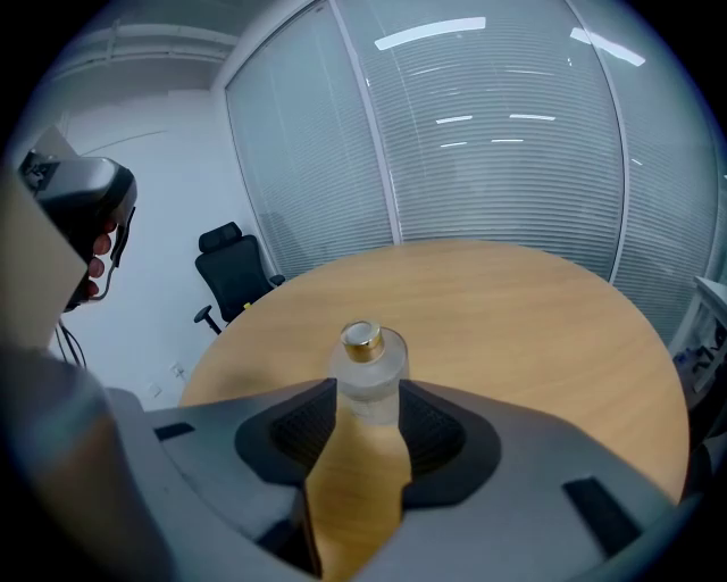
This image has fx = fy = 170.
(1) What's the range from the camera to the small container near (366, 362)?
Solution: 12.0 centimetres
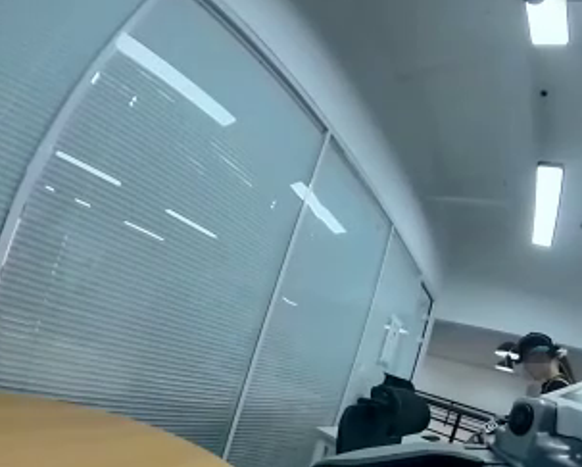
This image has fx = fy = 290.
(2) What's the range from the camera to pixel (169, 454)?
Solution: 59.3 centimetres
